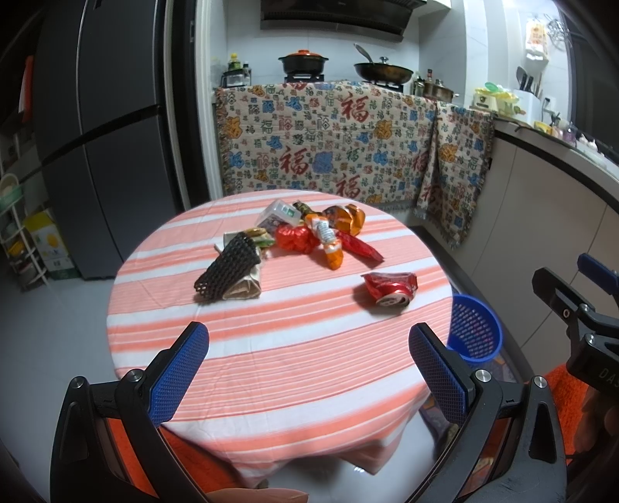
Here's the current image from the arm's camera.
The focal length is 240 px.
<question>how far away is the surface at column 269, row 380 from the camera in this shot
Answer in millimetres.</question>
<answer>255</answer>
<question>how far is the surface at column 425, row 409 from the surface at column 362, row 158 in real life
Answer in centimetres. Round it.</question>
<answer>103</answer>
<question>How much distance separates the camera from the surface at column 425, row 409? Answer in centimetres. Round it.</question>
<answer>61</answer>
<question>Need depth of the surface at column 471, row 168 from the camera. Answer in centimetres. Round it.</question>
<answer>79</answer>
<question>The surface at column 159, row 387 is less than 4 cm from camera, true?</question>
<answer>nope</answer>
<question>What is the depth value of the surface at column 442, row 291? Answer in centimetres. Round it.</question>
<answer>37</answer>
